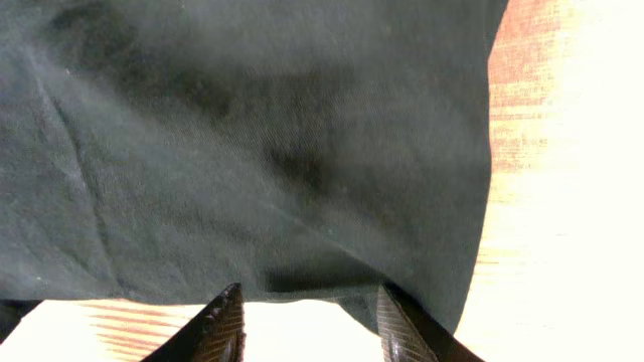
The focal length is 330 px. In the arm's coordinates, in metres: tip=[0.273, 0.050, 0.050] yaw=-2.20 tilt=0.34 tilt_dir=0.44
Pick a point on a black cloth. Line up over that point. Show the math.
Black cloth: pixel (245, 144)
Where the gripper would land: (353, 232)
Offset right in the image ~ -0.052 m
Offset up in the image ~ 0.035 m
Image right, in the arm's axes = (cos(yaw), sin(yaw)) = (cos(-2.20), sin(-2.20)) = (-0.589, -0.808)
Image up, in the arm's axes = (-sin(yaw), cos(yaw)) = (0.808, -0.589)
Move = offset right * image right + offset up * image up = -0.052 * (-0.589, -0.808) + 0.035 * (0.808, -0.589) = (0.059, 0.021) m
New position = tip + move = (0.273, 0.050) + (0.059, 0.021) = (0.332, 0.071) m
Distance to move = sqrt(0.059**2 + 0.021**2) = 0.063 m
Lined up to begin with (within 0.02 m)? 0.063 >= 0.02, so no
